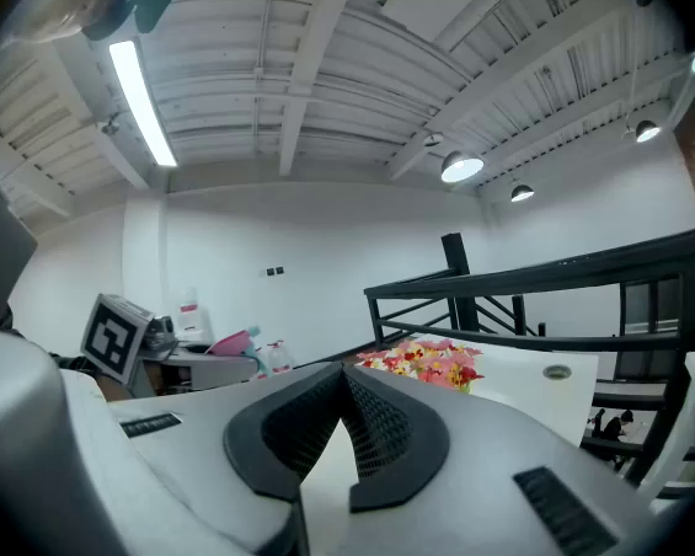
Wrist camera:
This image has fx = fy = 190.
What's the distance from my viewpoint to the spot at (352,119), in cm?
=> Roughly 200.2 cm.
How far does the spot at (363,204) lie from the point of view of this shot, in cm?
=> 297.6 cm, roughly.
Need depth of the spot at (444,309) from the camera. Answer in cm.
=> Somewhere near 350.0 cm.
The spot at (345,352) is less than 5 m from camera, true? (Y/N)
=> Y
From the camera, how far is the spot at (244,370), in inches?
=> Close to 7.9 in.
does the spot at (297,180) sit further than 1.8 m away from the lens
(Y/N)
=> Y
